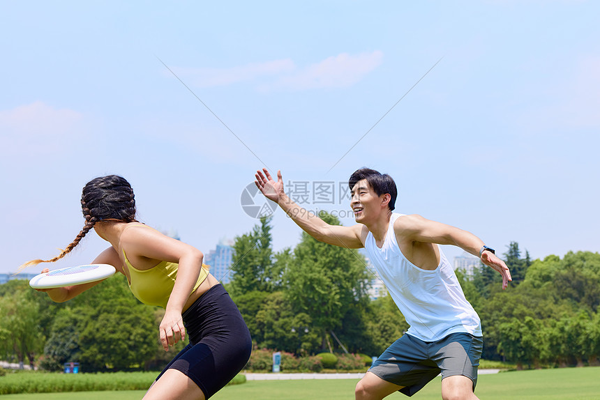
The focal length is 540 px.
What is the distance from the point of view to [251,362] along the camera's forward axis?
41.0m

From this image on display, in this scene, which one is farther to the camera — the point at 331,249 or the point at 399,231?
the point at 331,249

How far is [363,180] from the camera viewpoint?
5359 mm

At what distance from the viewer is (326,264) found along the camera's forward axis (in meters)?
48.2

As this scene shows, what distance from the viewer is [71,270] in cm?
411

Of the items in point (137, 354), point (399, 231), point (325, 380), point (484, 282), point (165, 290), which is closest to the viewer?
point (165, 290)

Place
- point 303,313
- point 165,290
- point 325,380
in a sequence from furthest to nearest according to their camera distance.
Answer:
1. point 303,313
2. point 325,380
3. point 165,290

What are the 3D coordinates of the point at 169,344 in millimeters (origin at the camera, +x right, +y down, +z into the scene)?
(-751, 836, 3096)

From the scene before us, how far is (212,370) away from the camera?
343cm

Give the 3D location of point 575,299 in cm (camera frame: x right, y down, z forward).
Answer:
(2929, 1058, 5706)

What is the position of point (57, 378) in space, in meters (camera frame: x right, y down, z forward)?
(-11.13, 8.18, 24.61)

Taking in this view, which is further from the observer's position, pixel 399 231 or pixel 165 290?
pixel 399 231

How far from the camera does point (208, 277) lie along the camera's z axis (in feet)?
12.3

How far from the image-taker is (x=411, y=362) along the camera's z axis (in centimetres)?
536

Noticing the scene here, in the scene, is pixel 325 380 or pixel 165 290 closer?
pixel 165 290

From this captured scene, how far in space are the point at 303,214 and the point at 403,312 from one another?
164 cm

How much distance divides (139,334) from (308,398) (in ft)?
73.3

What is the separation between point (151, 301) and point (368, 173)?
255cm

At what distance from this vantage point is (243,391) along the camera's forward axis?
22.4 meters

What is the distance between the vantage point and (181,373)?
3.37 metres

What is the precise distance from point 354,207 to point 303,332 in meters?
43.4

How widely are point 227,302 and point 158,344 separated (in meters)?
38.8

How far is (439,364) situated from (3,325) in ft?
137
